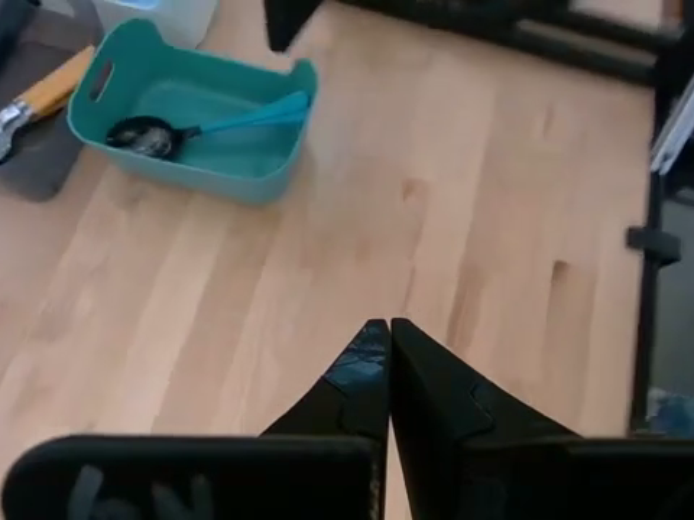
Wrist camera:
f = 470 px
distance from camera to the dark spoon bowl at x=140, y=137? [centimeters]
45.9 cm
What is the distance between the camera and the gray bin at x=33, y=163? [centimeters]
43.7 cm
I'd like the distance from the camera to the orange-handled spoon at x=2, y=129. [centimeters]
45.5 cm
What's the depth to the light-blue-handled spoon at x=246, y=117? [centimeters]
46.9 cm
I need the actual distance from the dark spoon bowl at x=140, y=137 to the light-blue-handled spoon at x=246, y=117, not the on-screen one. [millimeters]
106 mm
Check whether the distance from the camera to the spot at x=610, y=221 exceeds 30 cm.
Yes
